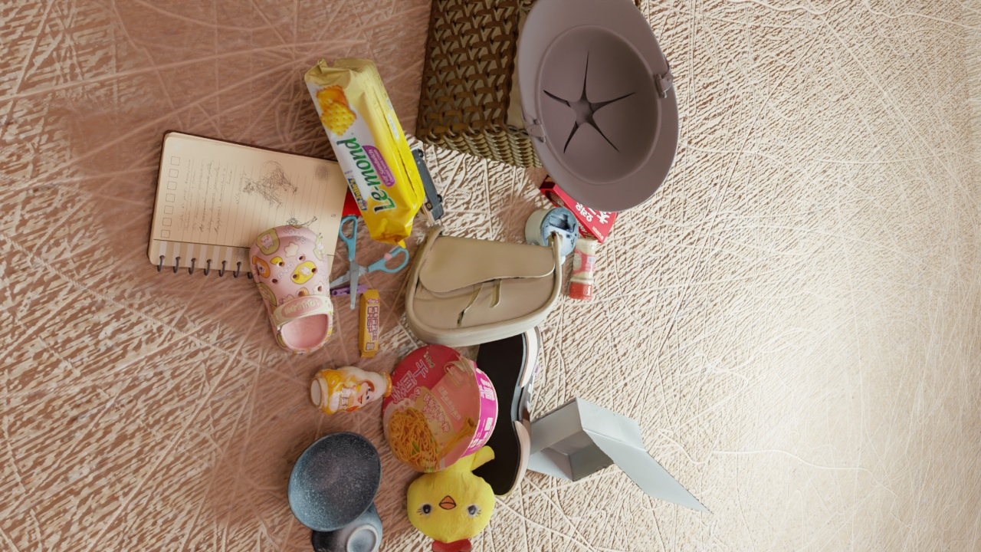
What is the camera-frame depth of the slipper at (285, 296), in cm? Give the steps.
Edges: (278, 226), (312, 352)
Physical size parallel to the image plane ≈ 16.5 cm
Apparent size = √((312 - 278)² + (352 - 226)²) = 131 px
Focal length ≈ 700 px
Distance = focal length · physical size / apparent size = 700 · 16.5 / 131 = 88.2 cm
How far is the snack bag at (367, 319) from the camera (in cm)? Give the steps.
Edges: (369, 288), (368, 358)
Physical size parallel to the image plane ≈ 9.9 cm
Apparent size = √((369 - 368)² + (358 - 288)²) = 70 px
Distance = focal length · physical size / apparent size = 700 · 9.9 / 70 = 99.0 cm
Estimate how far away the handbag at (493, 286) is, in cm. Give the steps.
Edges: (406, 286), (561, 286)
Physical size parallel to the image plane ≈ 22.3 cm
Apparent size = 561 - 406 = 155 px
Distance = focal length · physical size / apparent size = 700 · 22.3 / 155 = 100.7 cm
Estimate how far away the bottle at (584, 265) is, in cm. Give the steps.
Edges: (586, 237), (579, 300)
Physical size parallel to the image plane ≈ 11.0 cm
Apparent size = √((586 - 579)² + (300 - 237)²) = 63 px
Distance = focal length · physical size / apparent size = 700 · 11.0 / 63 = 122.2 cm
